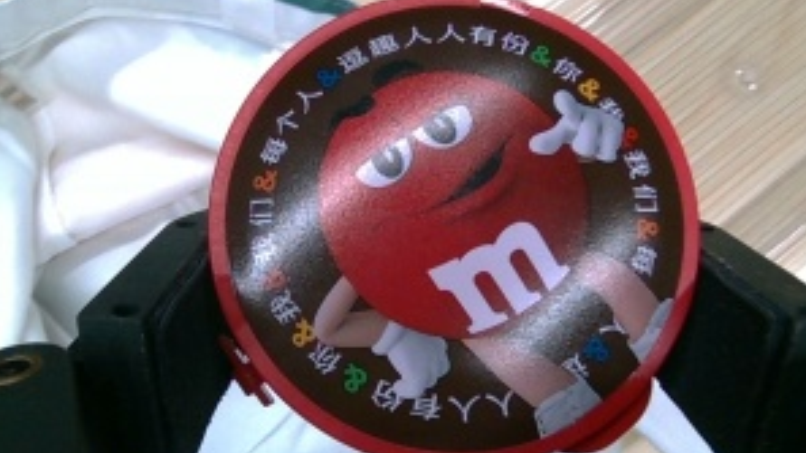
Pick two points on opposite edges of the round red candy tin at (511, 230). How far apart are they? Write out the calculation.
True size: about 6.9 cm
Edges: (210, 230), (696, 230)
Size in the image = 696 - 210 = 486 px
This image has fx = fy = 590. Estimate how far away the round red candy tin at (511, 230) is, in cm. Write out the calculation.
Distance from the camera = focal length * true size / size in the image = 590 * 6.9 / 486 = 8.4 cm
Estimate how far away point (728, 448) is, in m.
0.08
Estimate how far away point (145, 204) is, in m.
0.28
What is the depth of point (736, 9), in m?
0.31
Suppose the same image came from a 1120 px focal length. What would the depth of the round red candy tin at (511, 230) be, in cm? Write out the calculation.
Distance from the camera = focal length * true size / size in the image = 1120 * 6.9 / 486 = 15.9 cm
